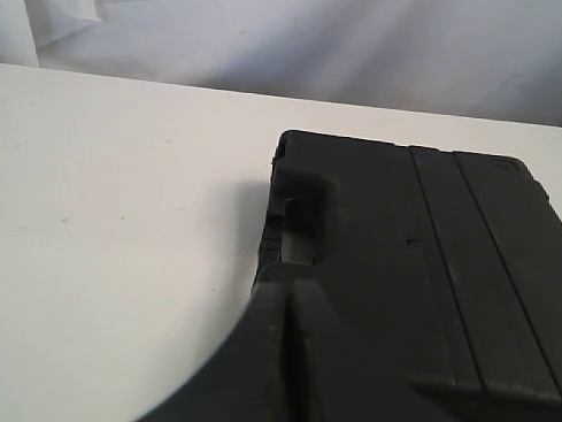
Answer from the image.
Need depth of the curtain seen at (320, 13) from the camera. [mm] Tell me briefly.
Its depth is about 806 millimeters.
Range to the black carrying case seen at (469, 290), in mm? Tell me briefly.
The camera is 334 millimeters from the black carrying case seen at (469, 290).
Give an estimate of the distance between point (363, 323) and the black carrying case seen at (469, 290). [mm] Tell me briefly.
Straight line: 78 millimeters.
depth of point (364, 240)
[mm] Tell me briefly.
Roughly 363 millimeters.
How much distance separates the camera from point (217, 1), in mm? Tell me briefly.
It's 810 millimeters away.
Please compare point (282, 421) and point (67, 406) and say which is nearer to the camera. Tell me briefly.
Point (282, 421) is closer.
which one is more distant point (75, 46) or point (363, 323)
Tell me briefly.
Point (75, 46) is more distant.
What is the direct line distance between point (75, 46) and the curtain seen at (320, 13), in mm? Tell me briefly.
Just about 380 millimeters.
